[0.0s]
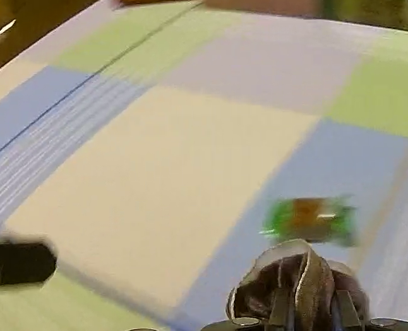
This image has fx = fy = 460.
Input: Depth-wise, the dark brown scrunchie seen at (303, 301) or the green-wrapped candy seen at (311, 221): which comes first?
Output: The dark brown scrunchie, by the look of it.
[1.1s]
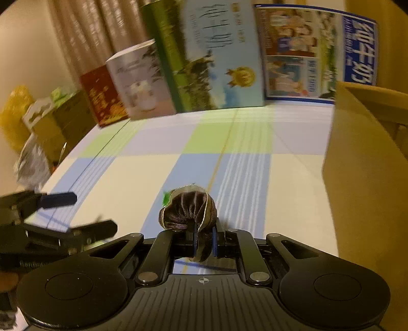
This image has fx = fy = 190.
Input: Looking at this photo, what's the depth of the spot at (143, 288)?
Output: It's 5.0 centimeters away.
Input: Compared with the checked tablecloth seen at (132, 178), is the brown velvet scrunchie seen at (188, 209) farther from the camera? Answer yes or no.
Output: no
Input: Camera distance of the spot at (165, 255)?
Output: Maybe 7.1 centimeters.
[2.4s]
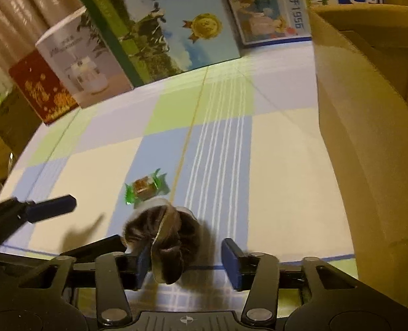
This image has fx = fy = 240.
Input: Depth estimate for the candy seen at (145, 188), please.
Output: Roughly 24.7 centimeters from the viewpoint.
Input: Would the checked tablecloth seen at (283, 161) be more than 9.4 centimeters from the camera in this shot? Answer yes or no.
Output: yes
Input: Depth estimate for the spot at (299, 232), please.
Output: I'd estimate 18.3 centimeters.
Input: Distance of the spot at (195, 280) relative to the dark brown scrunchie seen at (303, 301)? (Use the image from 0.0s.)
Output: Roughly 12.0 centimeters in a straight line.
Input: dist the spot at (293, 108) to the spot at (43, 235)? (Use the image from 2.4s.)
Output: About 36.0 centimeters apart.
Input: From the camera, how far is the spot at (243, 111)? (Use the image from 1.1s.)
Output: The spot at (243, 111) sits about 38.4 centimeters away.
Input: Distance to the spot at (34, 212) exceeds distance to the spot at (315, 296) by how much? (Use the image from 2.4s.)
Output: It's 13.6 centimeters deeper.
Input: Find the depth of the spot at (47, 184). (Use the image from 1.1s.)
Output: It's roughly 36.7 centimeters from the lens.
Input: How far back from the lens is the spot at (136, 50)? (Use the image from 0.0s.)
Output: Estimated at 44.9 centimeters.
